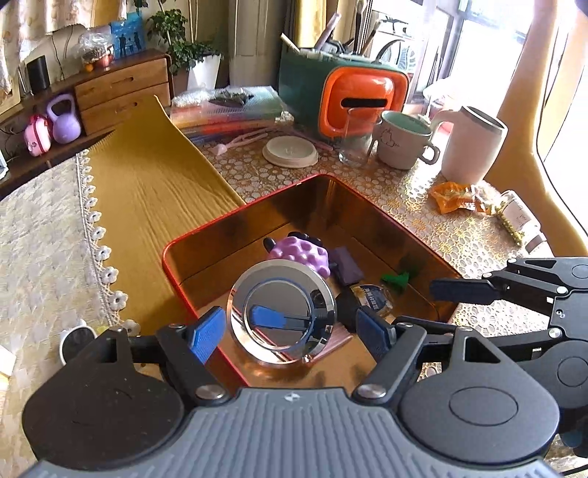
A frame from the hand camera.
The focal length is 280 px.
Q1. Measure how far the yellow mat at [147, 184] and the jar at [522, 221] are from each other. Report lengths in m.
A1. 0.547 m.

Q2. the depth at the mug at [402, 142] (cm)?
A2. 36.5 cm.

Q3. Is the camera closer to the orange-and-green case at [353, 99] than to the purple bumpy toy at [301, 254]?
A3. No.

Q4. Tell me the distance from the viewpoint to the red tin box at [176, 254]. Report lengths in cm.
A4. 20.1 cm.

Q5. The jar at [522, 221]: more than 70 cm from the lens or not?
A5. No.

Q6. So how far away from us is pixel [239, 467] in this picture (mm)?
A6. 37 mm.

